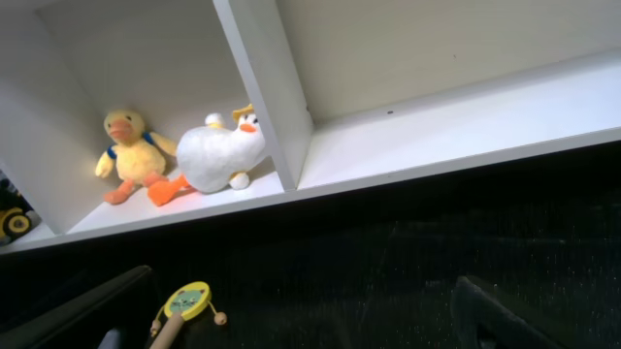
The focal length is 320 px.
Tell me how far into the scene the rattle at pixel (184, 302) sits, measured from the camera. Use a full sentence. The distance from the camera to the rattle at pixel (184, 302) is 333 millimeters.
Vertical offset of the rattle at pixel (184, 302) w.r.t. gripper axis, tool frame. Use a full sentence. In gripper coordinates, the vertical delta from the gripper's pointing axis to the rattle at pixel (184, 302) is 200 millimeters down.
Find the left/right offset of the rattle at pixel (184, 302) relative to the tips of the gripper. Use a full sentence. Compared with the fingertips, the rattle at pixel (184, 302) sits off to the side by 134 millimeters left.
